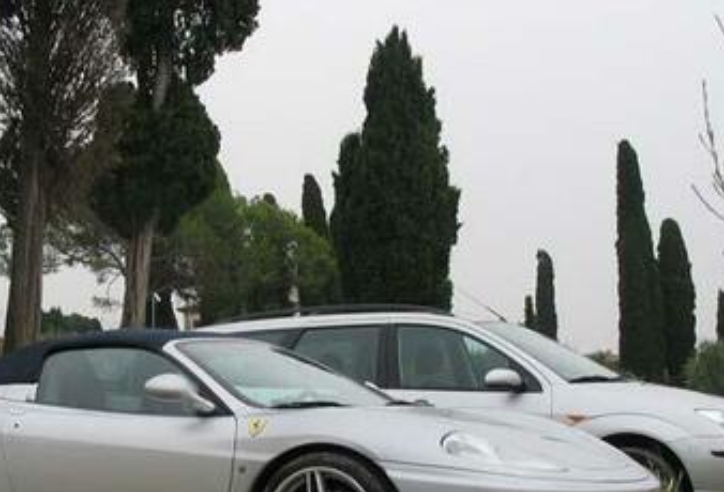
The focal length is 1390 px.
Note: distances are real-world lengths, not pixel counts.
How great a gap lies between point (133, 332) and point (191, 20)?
20.7 m

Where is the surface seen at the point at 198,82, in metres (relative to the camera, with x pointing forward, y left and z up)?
(27.51, 3.24, 3.23)

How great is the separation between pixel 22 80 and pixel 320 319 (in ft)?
54.7

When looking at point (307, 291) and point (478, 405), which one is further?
point (307, 291)

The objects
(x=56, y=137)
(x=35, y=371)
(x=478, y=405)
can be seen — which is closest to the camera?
(x=35, y=371)

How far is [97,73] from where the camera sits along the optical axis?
25209 millimetres

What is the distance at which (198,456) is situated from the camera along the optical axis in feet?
20.8

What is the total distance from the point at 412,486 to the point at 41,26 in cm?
2035

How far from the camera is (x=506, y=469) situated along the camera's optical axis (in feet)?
19.7

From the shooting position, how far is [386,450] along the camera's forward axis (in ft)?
19.7

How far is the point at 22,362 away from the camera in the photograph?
732 centimetres

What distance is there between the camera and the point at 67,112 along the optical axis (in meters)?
25.0

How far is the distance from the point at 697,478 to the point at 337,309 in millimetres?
2732

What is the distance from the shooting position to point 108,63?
2538 cm

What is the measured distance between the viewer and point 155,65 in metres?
27.3

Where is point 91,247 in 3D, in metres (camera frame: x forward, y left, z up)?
(64.63, 12.70, -0.03)

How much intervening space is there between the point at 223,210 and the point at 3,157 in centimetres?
4034

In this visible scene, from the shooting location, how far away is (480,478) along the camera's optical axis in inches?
232

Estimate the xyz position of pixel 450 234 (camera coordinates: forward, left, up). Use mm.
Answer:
(36427, -2285, 296)

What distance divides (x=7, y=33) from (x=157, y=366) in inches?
748

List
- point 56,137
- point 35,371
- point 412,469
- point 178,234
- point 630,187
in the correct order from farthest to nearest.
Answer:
1. point 178,234
2. point 630,187
3. point 56,137
4. point 35,371
5. point 412,469

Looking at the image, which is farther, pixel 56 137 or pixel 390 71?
pixel 390 71

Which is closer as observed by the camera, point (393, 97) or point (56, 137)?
point (56, 137)
